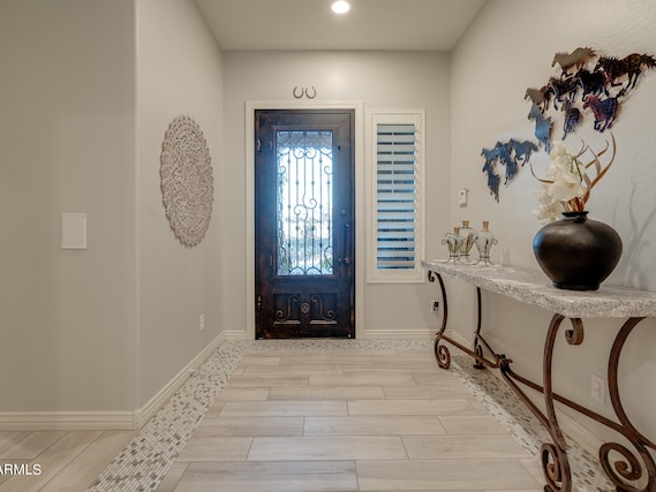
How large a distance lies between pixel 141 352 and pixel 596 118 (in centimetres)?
261

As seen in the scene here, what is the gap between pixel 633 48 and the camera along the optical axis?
4.80 feet

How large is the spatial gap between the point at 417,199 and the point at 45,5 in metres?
3.02

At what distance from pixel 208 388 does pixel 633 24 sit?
2969 mm

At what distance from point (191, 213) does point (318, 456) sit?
1.86m

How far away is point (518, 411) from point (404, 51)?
10.7ft

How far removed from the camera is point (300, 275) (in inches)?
140

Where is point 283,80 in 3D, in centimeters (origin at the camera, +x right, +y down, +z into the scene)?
(-44, -163, 348)

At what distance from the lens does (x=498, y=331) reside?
260 cm

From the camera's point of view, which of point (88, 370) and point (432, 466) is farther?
point (88, 370)

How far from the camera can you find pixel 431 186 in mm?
3548

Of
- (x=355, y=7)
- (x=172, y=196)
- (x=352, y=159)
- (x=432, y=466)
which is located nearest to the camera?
(x=432, y=466)

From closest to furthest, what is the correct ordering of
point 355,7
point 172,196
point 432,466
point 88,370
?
point 432,466 < point 88,370 < point 172,196 < point 355,7

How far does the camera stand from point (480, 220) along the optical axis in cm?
294

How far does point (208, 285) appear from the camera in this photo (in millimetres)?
3052

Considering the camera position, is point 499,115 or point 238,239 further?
point 238,239

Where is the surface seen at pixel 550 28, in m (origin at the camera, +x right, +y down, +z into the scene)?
(1.26, -1.23, 2.00)

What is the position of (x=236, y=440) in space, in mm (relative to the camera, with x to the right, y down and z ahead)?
(-466, 996, 1804)

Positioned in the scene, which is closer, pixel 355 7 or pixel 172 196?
pixel 172 196

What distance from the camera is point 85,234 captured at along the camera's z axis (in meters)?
1.89

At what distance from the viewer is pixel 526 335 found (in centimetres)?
225

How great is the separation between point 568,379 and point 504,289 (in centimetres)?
71

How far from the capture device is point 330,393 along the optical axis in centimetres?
233
